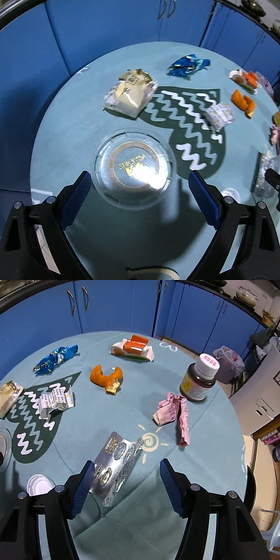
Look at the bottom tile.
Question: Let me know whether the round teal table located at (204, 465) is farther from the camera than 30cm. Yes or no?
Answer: no

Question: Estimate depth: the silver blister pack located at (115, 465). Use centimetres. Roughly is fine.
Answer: 13cm

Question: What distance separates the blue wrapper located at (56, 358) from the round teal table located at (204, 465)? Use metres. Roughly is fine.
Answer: 0.29m

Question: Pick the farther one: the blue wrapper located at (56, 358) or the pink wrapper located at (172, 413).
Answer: the blue wrapper

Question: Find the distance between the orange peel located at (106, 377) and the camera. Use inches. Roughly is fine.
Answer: 7in

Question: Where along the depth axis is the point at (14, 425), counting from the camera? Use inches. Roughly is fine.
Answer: 6in

